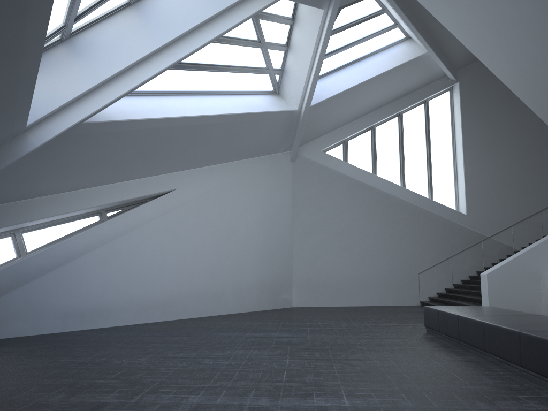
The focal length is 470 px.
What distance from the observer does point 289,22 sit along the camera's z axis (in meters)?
14.7

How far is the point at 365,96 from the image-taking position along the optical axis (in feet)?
60.7

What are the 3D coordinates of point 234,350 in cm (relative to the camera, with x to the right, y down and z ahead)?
(-66, 241, 789)

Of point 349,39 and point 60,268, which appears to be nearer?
point 60,268

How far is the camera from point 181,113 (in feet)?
40.7

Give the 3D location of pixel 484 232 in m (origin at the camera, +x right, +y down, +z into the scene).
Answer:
(8.89, 1.14, 20.04)

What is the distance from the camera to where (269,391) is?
5193mm

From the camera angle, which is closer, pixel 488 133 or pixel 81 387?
pixel 81 387

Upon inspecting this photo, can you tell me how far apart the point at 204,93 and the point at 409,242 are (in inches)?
407

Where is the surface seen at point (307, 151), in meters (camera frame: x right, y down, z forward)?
(1.32, -2.15, 18.77)

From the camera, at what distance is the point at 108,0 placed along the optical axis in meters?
8.72

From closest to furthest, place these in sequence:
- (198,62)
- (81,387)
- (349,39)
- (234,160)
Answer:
(81,387), (198,62), (234,160), (349,39)

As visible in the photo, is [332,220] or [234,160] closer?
[234,160]

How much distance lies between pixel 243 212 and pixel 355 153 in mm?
6469

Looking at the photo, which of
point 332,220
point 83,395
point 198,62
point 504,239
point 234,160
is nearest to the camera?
point 83,395

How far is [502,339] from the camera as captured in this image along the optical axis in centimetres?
640

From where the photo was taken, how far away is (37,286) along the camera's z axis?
9.92 metres

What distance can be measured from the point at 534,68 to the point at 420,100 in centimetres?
857

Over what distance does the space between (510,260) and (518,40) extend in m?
5.56

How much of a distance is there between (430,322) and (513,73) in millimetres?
7366

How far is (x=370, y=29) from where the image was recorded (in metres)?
17.4

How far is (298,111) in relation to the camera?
664 inches

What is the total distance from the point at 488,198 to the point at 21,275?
17.9 metres
